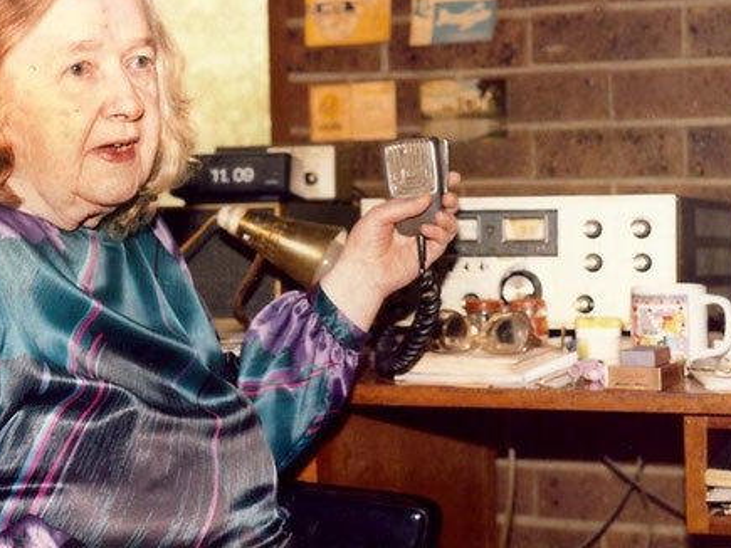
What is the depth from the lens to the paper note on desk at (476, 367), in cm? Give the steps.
Edges: (400, 375), (571, 366)
Real size parallel to the image plane ≈ 24.7 cm
Size in the image = √((571 - 400)² + (375 - 366)²) = 171 px
Focal length ≈ 1260 px
Distance from the camera = focal length × real size / size in the image = 1260 × 24.7 / 171 = 182.0 cm
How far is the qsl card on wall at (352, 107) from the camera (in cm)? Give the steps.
Edges: (308, 111), (397, 111)
Real size parallel to the image plane ≈ 20.3 cm
Size in the image = 397 - 308 = 89 px
Distance from the camera = focal length × real size / size in the image = 1260 × 20.3 / 89 = 287.4 cm
